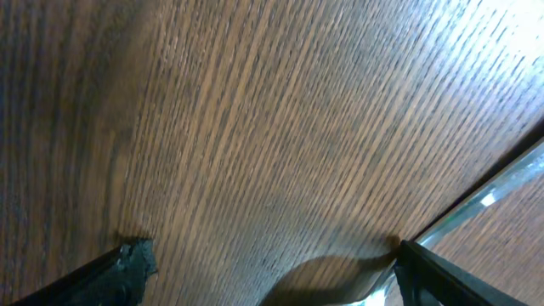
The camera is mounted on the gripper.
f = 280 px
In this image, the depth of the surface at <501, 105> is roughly 8 centimetres.
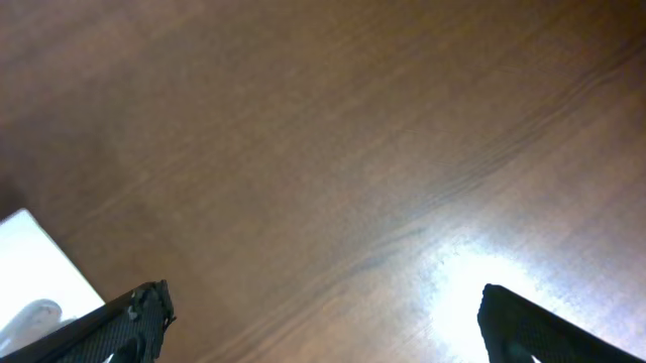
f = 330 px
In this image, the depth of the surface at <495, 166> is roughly 32 centimetres.
